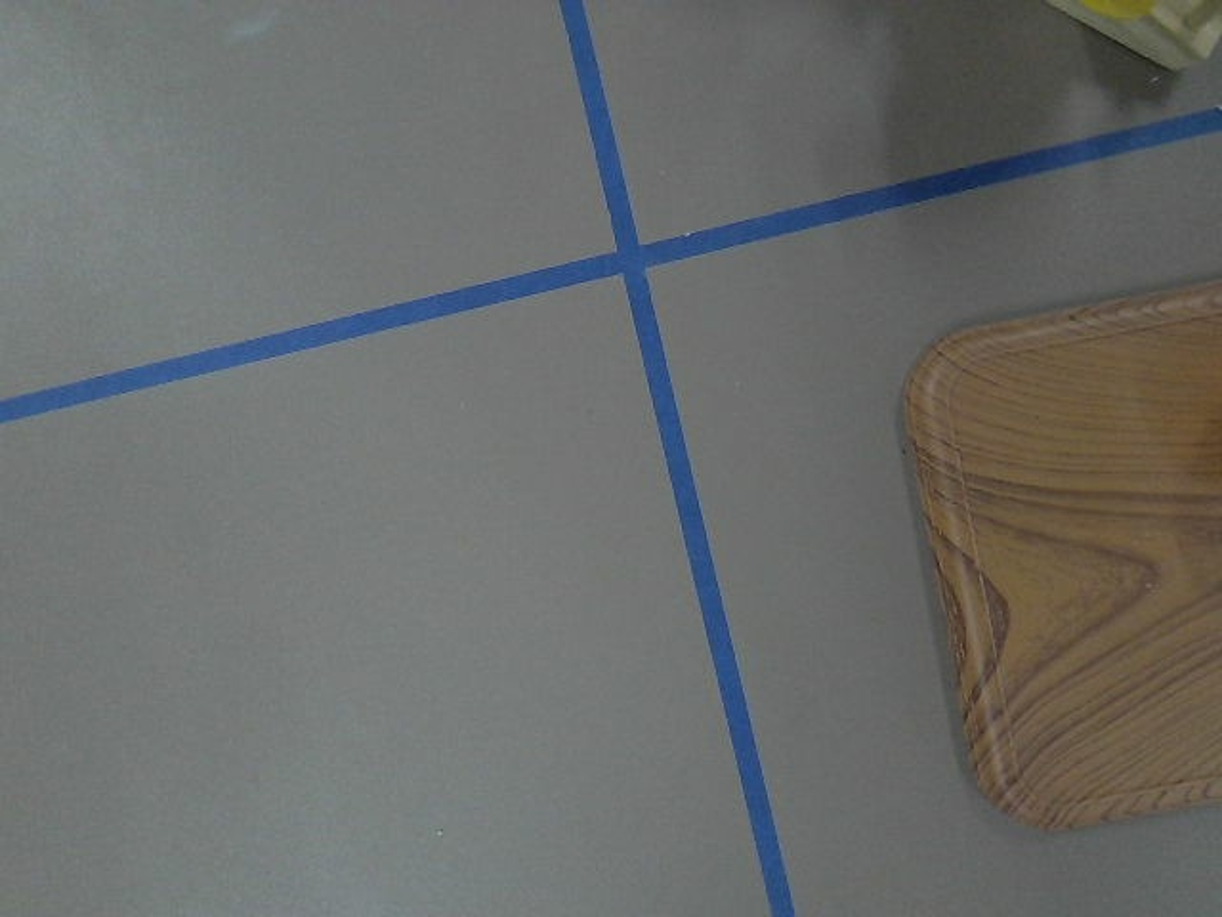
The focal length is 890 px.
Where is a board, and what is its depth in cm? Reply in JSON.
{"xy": [1079, 554], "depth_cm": 37.0}
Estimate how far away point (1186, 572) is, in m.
0.368
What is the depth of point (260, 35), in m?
0.396
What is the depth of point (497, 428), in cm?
39.5
